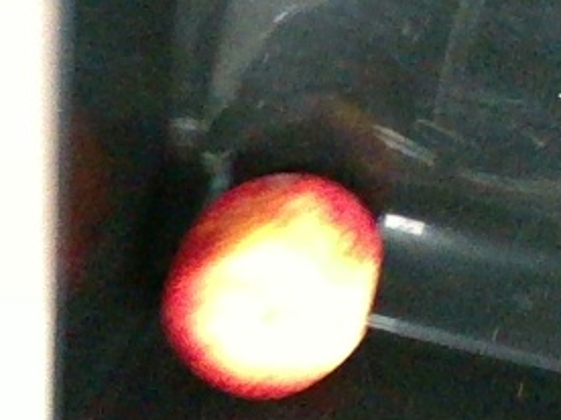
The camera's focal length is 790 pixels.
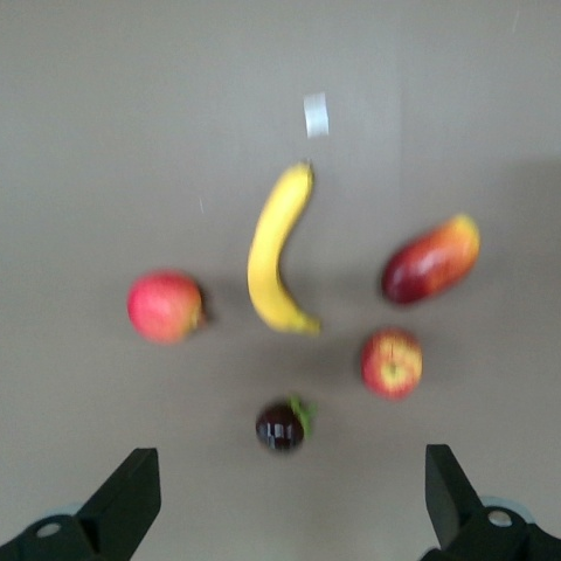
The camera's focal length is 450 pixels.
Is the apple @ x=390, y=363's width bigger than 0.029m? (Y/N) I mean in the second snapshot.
Y
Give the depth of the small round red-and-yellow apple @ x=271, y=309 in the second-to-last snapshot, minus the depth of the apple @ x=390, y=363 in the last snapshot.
-0.230m
